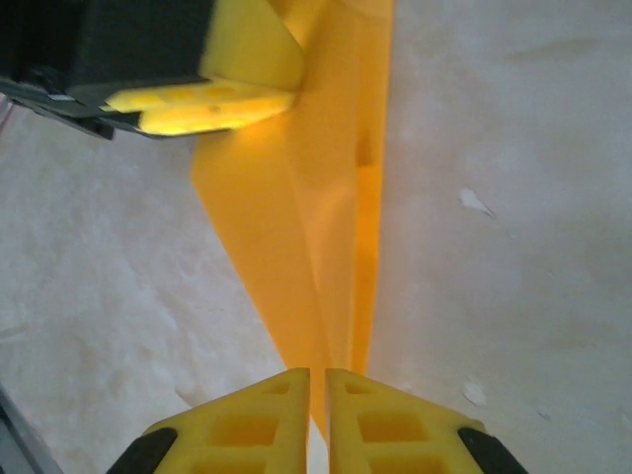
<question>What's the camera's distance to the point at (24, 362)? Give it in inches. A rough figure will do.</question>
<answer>10 in</answer>
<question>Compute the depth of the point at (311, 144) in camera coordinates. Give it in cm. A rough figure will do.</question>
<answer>14 cm</answer>
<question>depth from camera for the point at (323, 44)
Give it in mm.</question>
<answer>141 mm</answer>
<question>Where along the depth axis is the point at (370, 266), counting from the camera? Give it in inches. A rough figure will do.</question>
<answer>5 in</answer>
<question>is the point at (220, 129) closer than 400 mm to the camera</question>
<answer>yep</answer>
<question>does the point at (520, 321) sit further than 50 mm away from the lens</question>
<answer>yep</answer>
